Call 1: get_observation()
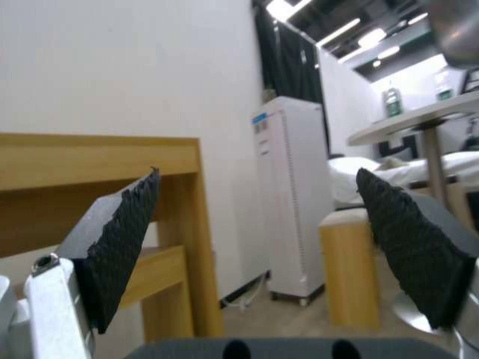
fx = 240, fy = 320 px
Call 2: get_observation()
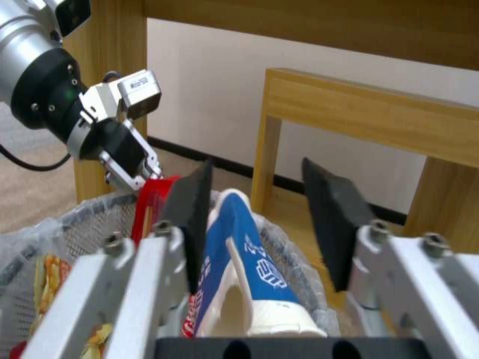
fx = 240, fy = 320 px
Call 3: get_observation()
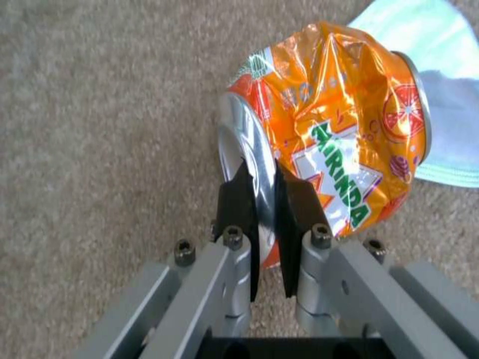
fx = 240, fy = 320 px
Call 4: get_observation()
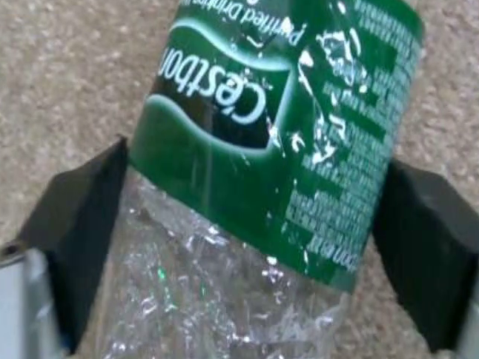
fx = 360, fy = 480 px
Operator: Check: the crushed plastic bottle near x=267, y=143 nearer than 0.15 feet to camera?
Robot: nope
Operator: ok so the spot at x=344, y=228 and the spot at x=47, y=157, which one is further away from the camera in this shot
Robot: the spot at x=47, y=157
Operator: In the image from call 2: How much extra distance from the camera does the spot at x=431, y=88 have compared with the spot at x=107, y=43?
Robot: 0.6 feet
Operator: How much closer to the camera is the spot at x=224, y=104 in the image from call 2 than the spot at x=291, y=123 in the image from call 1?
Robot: 0.8 feet
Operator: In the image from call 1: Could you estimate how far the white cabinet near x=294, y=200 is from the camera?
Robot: 5.1 feet
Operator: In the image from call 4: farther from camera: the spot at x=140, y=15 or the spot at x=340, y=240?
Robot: the spot at x=140, y=15
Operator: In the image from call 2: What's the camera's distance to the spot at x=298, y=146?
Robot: 4.2 feet
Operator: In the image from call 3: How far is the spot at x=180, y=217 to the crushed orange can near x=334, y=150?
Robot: 0.3 feet
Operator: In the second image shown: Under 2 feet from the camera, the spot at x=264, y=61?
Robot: nope
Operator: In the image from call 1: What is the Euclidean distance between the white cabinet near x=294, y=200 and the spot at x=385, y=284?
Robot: 2.5 feet
